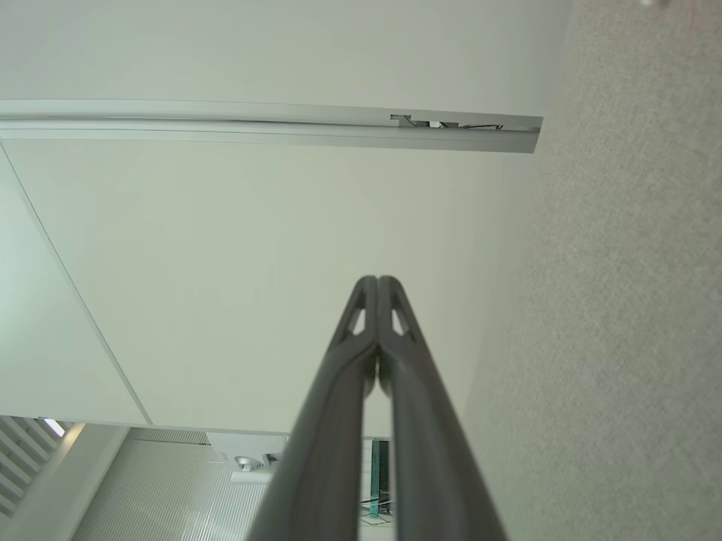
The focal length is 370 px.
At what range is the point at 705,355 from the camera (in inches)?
5.61

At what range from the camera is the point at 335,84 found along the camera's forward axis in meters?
0.60

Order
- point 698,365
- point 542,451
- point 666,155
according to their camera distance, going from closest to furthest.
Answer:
1. point 698,365
2. point 666,155
3. point 542,451

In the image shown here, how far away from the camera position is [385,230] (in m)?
0.76

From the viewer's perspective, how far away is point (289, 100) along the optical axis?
2.058ft

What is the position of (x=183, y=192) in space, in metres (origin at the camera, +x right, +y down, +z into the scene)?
(-0.353, -0.157, 0.753)

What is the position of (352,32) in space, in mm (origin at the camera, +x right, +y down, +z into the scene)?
(-13, -366, 558)

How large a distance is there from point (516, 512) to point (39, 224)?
104.1cm

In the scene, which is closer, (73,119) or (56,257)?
(73,119)

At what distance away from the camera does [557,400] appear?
0.871 ft

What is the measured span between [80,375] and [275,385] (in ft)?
1.98

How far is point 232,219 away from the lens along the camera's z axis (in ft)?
2.56

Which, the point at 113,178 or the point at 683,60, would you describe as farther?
the point at 113,178

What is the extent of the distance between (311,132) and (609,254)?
1.841 ft

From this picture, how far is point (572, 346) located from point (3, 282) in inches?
49.70

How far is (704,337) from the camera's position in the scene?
14.3 centimetres

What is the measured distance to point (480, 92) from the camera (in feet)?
1.94

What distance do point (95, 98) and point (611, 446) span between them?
33.97 inches

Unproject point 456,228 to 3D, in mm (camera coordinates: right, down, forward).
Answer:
(196, -89, 744)

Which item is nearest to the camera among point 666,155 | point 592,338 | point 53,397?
point 666,155

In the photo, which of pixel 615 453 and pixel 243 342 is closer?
pixel 615 453

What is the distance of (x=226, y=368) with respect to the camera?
107.8 cm
